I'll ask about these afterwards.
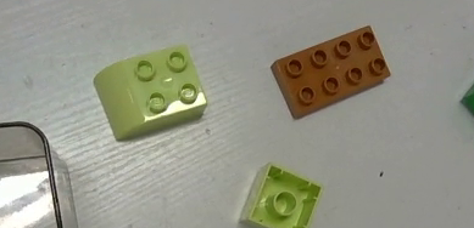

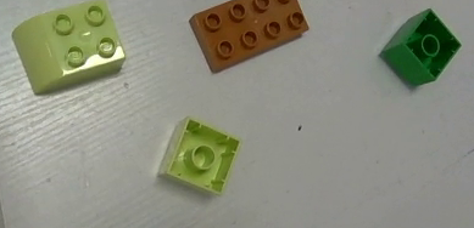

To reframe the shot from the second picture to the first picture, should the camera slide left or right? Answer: Left
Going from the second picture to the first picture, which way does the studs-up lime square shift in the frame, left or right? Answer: Right
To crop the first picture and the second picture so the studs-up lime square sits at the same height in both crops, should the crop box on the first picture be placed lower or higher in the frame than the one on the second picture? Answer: Lower
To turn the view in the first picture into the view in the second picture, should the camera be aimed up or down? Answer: Down
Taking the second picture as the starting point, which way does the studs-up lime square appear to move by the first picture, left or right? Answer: Right
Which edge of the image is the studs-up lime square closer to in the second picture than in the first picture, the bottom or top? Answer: Top
